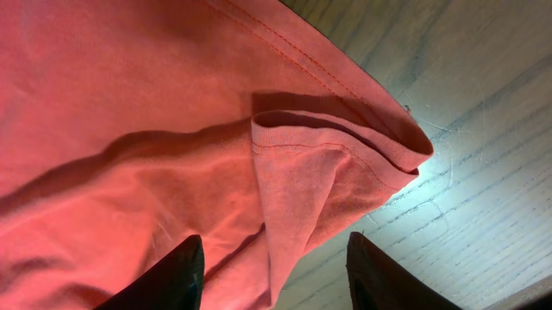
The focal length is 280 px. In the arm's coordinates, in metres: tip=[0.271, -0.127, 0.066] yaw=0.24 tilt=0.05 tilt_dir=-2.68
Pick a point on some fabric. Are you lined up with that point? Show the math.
Fabric: pixel (196, 123)
Going straight down, the gripper lands at: (279, 169)
Gap right in the image ~ -0.048 m
Gap up in the image ~ 0.019 m
Image right, in the arm's axes = (cos(yaw), sin(yaw)) = (cos(0.24), sin(0.24)) = (0.971, 0.238)
Image up, in the arm's axes = (-sin(yaw), cos(yaw)) = (-0.238, 0.971)
Move = gap right * image right + gap up * image up = -0.048 * (0.971, 0.238) + 0.019 * (-0.238, 0.971) = (-0.051, 0.007) m
Goal = tip + move = (0.271, -0.127) + (-0.051, 0.007) = (0.220, -0.120) m
Distance to move = sqrt((-0.051)**2 + 0.007**2) = 0.051 m
Lined up (within 0.02 m)? 0.051 >= 0.02, so no
